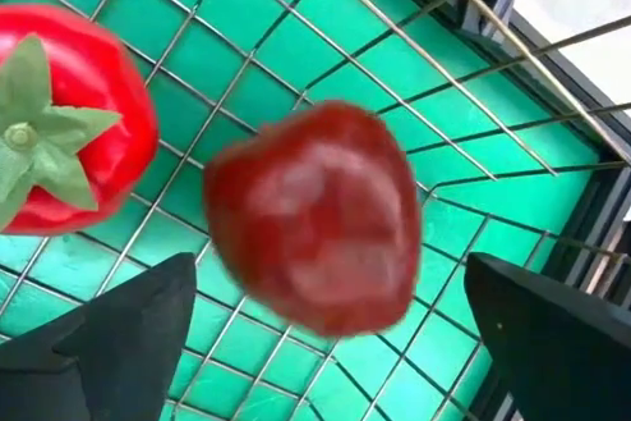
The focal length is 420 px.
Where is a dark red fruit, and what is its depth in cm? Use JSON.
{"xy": [316, 234], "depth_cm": 13.0}
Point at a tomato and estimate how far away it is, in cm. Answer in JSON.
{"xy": [17, 119], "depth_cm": 10.2}
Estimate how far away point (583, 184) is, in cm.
25.3
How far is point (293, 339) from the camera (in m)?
0.207
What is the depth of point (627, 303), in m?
0.262
